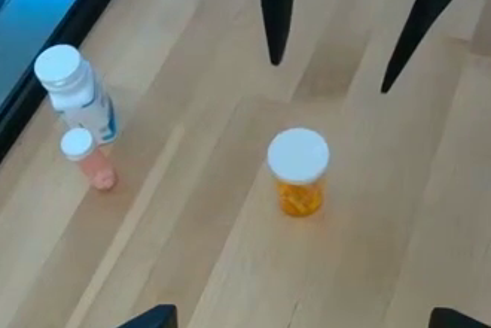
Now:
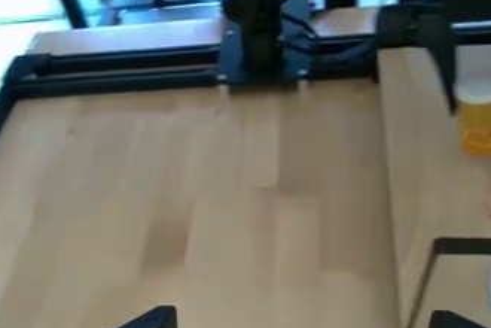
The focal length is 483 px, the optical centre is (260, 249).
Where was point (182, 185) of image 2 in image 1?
[362, 12]
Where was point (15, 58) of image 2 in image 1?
out of view
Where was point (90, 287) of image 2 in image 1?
[240, 96]
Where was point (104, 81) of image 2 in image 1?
out of view
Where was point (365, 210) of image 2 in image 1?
out of view
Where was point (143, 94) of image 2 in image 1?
out of view
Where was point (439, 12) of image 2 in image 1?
out of view
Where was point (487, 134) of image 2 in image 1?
out of view
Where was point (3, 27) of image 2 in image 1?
out of view
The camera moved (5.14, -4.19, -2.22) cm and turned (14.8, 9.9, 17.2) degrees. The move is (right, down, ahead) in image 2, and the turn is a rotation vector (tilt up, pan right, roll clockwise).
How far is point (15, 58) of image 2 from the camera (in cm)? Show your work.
In image 1: out of view, so can't triangulate
Depth by eye ~ 72.5 cm
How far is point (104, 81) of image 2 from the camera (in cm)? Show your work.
In image 1: out of view, so can't triangulate
Depth by eye ~ 68.2 cm
